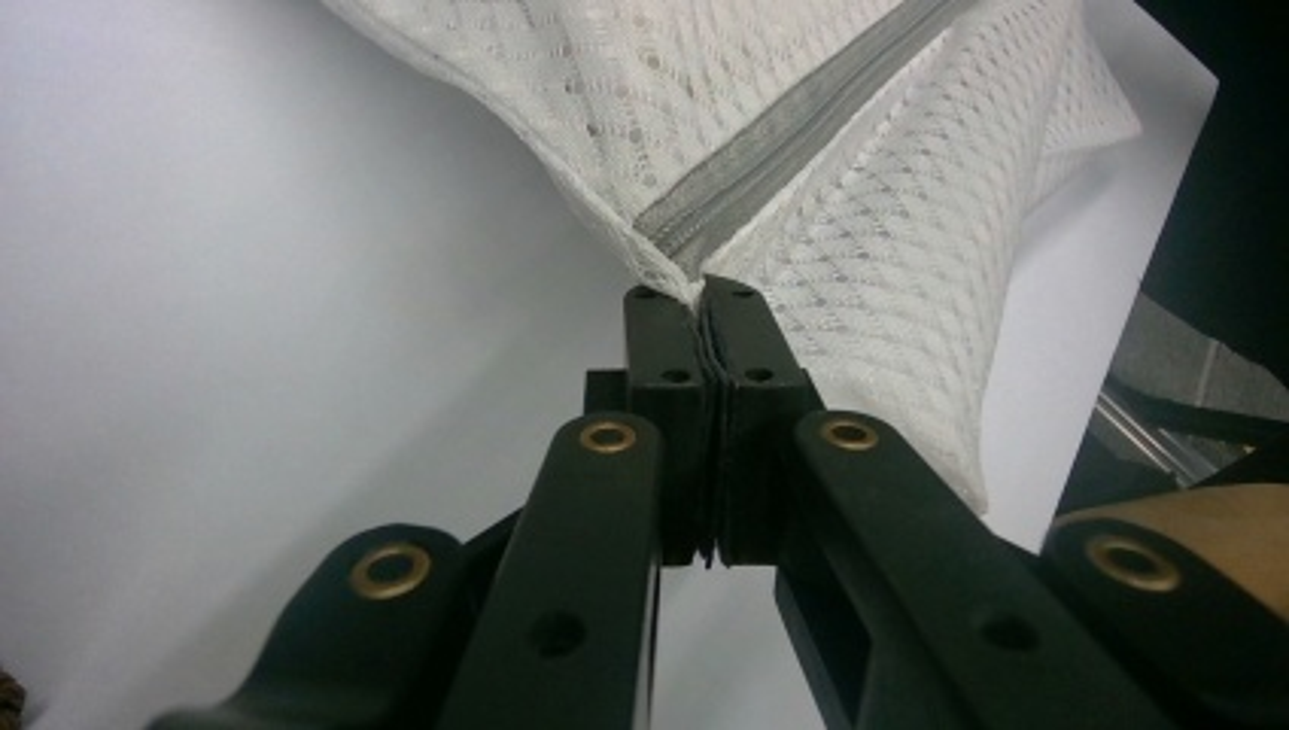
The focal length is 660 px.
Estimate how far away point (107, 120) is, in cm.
15.5
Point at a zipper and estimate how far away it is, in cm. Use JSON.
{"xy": [791, 138], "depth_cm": 17.4}
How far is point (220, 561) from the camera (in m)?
0.124
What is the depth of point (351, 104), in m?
0.178
